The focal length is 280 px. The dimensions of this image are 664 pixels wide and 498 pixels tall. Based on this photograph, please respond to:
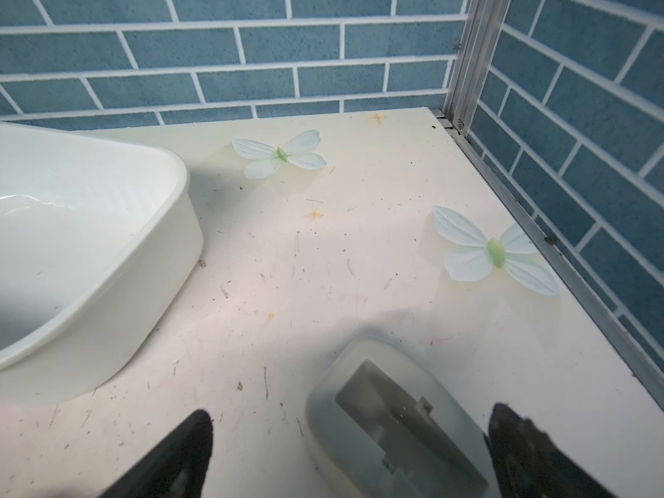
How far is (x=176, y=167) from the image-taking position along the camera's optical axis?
20.0 centimetres

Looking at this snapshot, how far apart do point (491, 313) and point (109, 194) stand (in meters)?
0.33

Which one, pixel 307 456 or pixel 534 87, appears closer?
pixel 307 456

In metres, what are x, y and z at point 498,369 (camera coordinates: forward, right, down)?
(0.169, 0.105, 0.071)

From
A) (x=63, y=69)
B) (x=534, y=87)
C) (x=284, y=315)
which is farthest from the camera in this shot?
(x=63, y=69)

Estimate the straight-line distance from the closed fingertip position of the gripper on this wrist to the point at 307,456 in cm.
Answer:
7.0

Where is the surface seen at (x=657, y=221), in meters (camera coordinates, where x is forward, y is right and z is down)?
(0.206, 0.253, -0.021)

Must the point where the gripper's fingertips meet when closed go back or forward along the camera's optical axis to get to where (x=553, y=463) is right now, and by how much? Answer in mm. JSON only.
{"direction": "back", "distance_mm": 28}

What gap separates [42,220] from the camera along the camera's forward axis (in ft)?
0.84

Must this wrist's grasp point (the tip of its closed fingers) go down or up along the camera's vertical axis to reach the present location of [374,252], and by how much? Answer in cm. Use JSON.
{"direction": "up", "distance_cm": 5.0}

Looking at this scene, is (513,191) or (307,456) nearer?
(307,456)

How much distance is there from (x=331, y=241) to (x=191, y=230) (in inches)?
4.14

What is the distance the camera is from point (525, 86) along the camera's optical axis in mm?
322

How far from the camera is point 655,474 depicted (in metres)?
0.13

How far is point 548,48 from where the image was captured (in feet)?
0.94

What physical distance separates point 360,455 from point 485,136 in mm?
425

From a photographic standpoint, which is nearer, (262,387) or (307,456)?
(307,456)

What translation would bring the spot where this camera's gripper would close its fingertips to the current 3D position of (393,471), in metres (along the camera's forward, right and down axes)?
(0.008, 0.019, 0.024)

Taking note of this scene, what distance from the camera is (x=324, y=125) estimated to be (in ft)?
1.21

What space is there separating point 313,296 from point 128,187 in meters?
0.18

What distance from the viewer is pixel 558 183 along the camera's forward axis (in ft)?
0.95

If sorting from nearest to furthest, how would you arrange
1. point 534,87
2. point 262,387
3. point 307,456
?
1. point 307,456
2. point 262,387
3. point 534,87

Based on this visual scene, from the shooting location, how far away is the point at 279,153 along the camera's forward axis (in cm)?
32.8

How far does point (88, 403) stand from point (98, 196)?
17.5 cm

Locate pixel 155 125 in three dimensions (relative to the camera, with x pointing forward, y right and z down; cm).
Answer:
(37.3, -22.3, -14.6)

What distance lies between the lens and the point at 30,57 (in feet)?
1.10

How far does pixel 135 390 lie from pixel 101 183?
7.05 inches
